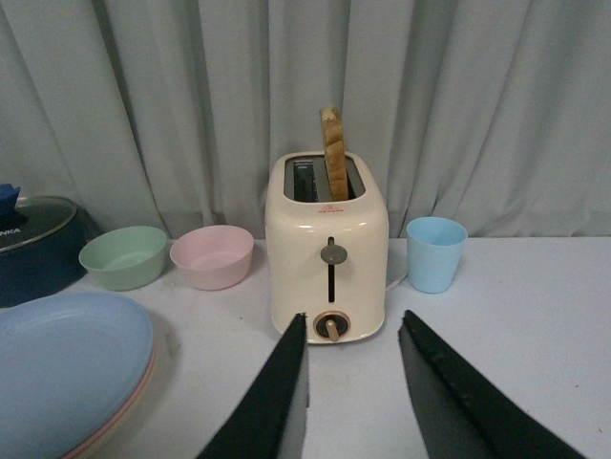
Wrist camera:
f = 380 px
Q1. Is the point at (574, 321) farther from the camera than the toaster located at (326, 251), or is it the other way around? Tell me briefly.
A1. It would be the point at (574, 321).

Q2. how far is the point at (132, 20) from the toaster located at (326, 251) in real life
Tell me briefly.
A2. Around 15 in, point to point.

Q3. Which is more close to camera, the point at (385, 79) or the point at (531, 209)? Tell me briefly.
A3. The point at (385, 79) is in front.

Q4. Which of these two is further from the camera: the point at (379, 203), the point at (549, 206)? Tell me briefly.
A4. The farther one is the point at (549, 206).

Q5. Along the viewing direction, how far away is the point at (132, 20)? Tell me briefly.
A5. The camera is 18 in from the point at (132, 20).

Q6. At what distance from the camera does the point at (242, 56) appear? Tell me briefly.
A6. The camera is 18 in from the point at (242, 56).

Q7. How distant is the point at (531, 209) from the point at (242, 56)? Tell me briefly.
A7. Straight line: 19 in.

